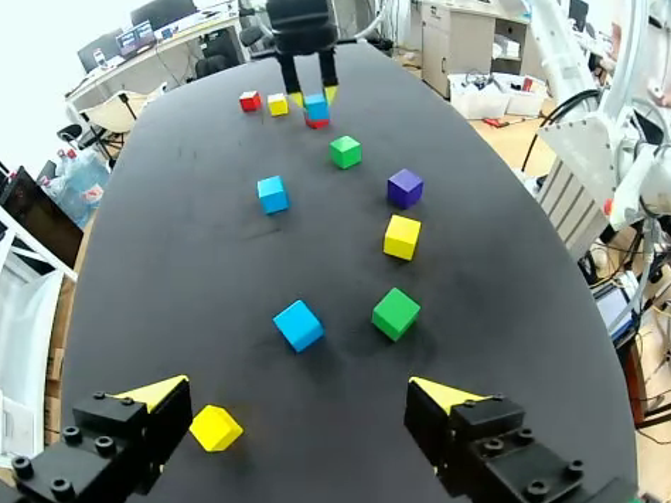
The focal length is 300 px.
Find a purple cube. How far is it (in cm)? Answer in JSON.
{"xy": [404, 187], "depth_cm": 30.8}
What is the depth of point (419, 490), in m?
0.185
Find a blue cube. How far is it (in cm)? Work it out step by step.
Pixel: (300, 326)
Edges: (287, 309), (312, 343)
Size in pixels = √((312 - 287)² + (343 - 309)²) = 42 px
True size ≈ 3.7 cm
Distance from the camera = focal length × true size / size in pixels = 300 × 3.7 / 42 = 26.4 cm
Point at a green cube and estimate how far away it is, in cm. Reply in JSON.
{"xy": [394, 312], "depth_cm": 24.3}
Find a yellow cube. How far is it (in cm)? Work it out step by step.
Pixel: (401, 238)
Edges: (396, 255), (407, 218)
Size in pixels = √((407 - 396)² + (255 - 218)²) = 39 px
True size ≈ 3.9 cm
Distance from the camera = focal length × true size / size in pixels = 300 × 3.9 / 39 = 30.0 cm
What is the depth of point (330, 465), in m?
0.214
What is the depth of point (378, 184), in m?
0.358
